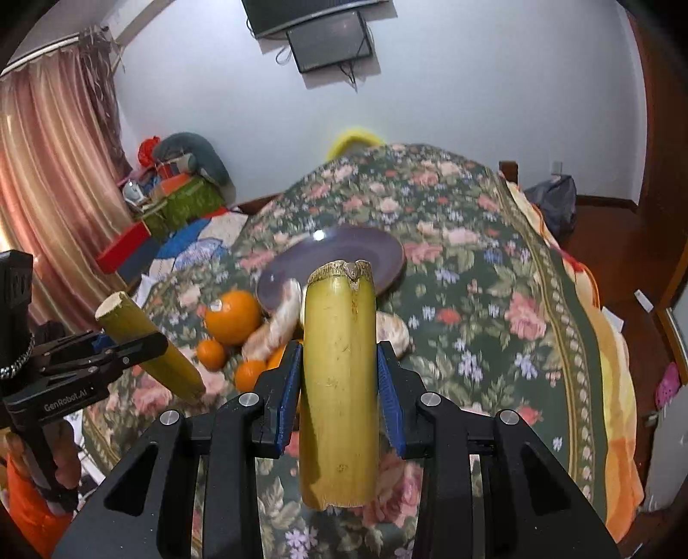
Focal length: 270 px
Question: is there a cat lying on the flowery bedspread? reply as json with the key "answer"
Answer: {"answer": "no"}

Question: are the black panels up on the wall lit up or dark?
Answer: they're dark.

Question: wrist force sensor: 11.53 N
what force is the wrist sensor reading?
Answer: the wrist force sensor reads 11.53 N.

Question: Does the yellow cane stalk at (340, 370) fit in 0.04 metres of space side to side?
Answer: Yes

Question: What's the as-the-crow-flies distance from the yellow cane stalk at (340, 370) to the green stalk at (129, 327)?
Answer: 0.160 metres

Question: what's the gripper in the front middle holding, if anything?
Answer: it's holding a thick yellow-green piece of stalk.

